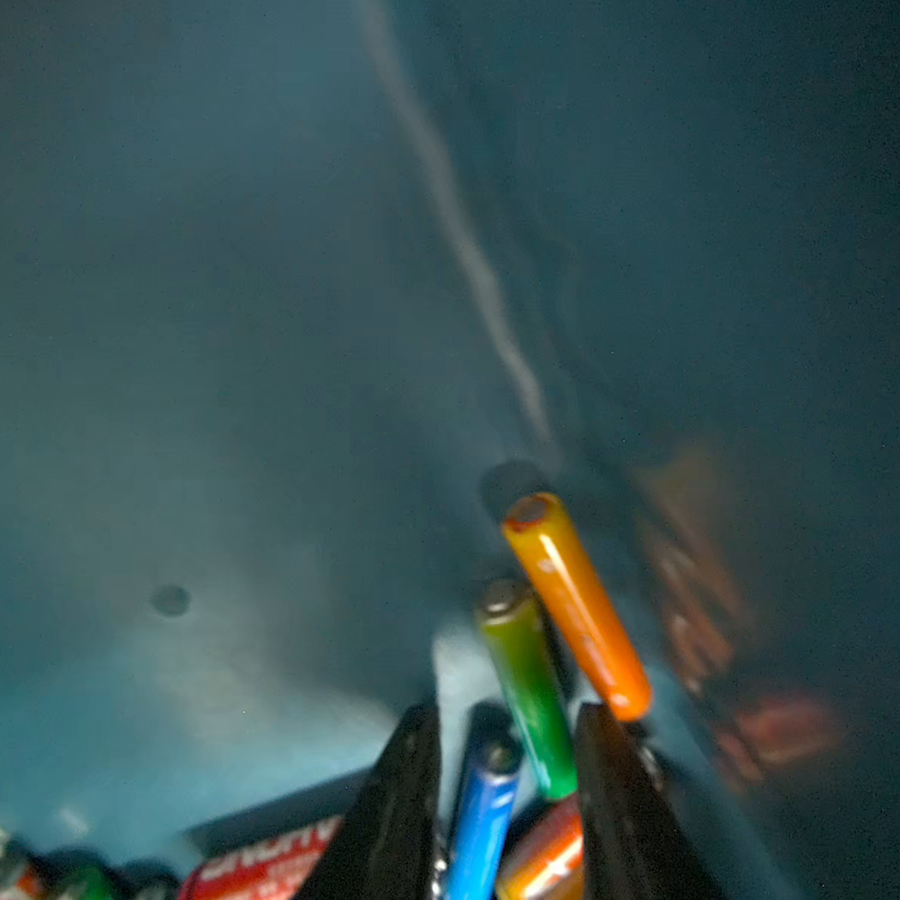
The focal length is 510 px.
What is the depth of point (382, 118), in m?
0.06
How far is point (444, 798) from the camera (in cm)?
10.4
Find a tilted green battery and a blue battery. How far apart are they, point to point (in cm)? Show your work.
Tilted green battery: pixel (527, 695), depth ≈ 8.7 cm
Blue battery: pixel (482, 819), depth ≈ 9.6 cm
Gap in the image plane ≈ 2.8 cm
Depth gap = 9.6 - 8.7 = 0.9 cm
Distance = √(gap in the image plane² + depth gap²) = √(2.8² + 0.9²) = 2.9 cm
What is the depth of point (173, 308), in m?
0.07
